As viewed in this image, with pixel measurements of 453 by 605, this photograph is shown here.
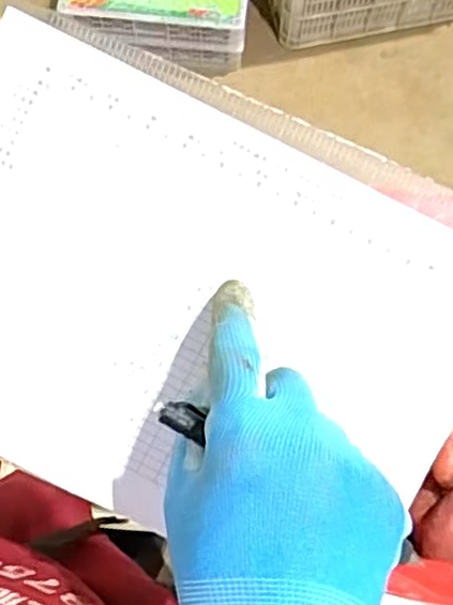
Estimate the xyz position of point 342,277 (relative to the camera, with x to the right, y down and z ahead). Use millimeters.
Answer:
(58, -13, 344)

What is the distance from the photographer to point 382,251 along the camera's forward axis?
0.34 meters

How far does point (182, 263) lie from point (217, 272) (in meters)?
0.02

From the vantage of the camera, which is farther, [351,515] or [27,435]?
[27,435]

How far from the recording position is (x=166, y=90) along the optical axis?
0.33 m

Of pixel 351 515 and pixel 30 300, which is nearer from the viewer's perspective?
pixel 351 515

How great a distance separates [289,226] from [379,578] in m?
0.16

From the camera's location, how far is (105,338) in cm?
34.8

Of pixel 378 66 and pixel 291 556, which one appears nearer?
pixel 291 556

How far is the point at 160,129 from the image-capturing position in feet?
1.09

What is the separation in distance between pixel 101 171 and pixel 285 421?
0.514 feet

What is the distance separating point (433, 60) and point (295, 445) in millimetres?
1648

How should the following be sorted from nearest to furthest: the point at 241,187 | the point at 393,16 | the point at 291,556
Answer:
1. the point at 291,556
2. the point at 241,187
3. the point at 393,16

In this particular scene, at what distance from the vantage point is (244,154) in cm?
33.3

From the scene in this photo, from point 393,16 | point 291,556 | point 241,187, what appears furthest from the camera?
point 393,16

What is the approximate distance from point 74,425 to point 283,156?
176mm

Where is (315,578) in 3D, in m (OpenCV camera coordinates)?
(0.033, 0.103, 0.259)

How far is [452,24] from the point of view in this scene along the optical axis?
1731mm

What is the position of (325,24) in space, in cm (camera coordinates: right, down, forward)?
(23.8, -67.8, 164.8)

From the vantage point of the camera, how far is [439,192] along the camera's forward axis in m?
0.34

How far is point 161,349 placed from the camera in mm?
348

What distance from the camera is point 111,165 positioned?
0.34m

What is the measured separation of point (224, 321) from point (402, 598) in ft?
2.03
